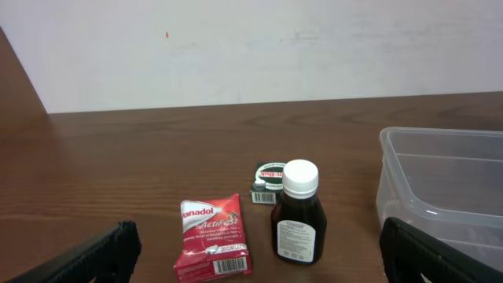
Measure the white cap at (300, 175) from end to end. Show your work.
Physical size ≈ 3.3 cm
Edges: (300, 159), (300, 198)
Apparent size = 198 - 159 = 39 px
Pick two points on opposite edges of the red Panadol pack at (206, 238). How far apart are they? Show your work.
Physical size ≈ 5.9 cm
Edges: (183, 242), (244, 234)
Apparent size = sqrt((244 - 183)^2 + (242 - 234)^2) = 62 px
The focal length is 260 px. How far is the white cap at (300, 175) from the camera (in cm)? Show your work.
Distance from the camera = focal length * physical size / apparent size = 260 * 3.3 / 39 = 22.0 cm
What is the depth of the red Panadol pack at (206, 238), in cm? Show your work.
Distance from the camera = focal length * physical size / apparent size = 260 * 5.9 / 62 = 24.7 cm
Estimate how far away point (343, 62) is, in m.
0.563
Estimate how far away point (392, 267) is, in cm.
8.7
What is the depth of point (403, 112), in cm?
53.2
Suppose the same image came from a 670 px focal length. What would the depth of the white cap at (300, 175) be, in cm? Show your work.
Distance from the camera = focal length * physical size / apparent size = 670 * 3.3 / 39 = 56.7 cm
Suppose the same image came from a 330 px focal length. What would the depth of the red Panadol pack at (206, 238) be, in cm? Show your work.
Distance from the camera = focal length * physical size / apparent size = 330 * 5.9 / 62 = 31.4 cm
